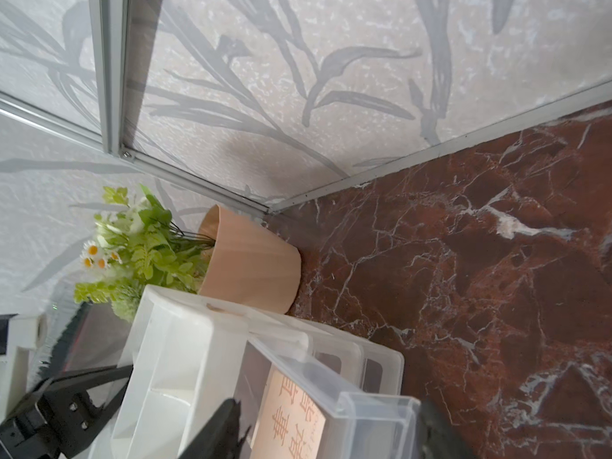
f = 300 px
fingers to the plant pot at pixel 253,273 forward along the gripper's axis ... 14.9 in
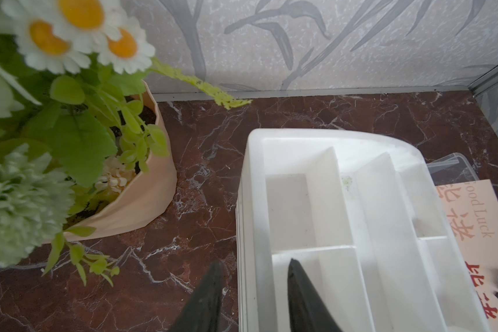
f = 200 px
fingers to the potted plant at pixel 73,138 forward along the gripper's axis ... 2.3 in
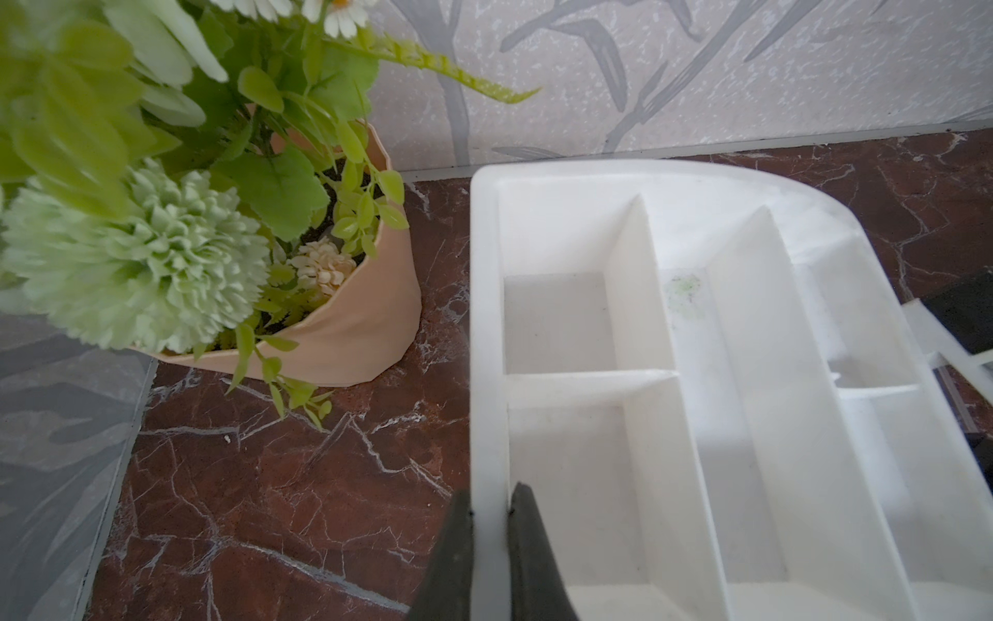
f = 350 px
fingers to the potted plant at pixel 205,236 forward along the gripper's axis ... 1.8 in
